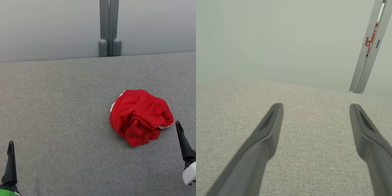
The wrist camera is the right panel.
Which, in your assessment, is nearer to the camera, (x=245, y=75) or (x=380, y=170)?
(x=380, y=170)

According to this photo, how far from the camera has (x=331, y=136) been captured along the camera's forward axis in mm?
304

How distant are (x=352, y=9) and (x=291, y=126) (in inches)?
22.62

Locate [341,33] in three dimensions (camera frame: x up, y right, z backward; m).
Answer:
(0.275, 0.200, -0.694)

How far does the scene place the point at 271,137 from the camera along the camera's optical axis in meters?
0.084

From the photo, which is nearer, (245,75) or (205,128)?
(205,128)

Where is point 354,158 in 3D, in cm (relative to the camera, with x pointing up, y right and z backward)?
(-9.9, 10.0, -26.4)

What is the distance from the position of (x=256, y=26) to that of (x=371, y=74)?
22.06 inches

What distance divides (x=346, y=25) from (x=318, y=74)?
0.243 metres

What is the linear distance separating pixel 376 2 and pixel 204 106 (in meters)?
0.694

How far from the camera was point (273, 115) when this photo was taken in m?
0.095

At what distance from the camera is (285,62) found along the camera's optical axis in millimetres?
784

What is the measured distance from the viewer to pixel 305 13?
676 millimetres

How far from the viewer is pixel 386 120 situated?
0.365 m

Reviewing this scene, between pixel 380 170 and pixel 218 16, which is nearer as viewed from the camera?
pixel 380 170

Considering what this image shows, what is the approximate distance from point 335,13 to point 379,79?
36.6 centimetres

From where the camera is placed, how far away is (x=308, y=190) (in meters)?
0.218

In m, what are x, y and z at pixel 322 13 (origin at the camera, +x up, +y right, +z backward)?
(0.340, 0.115, -0.668)

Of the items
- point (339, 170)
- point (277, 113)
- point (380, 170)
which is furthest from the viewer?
point (339, 170)

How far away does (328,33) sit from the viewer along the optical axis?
2.303ft

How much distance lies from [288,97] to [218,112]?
15.6cm

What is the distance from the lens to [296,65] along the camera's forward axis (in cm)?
78.3

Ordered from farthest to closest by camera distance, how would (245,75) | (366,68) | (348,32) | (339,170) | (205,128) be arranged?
1. (245,75)
2. (366,68)
3. (348,32)
4. (205,128)
5. (339,170)
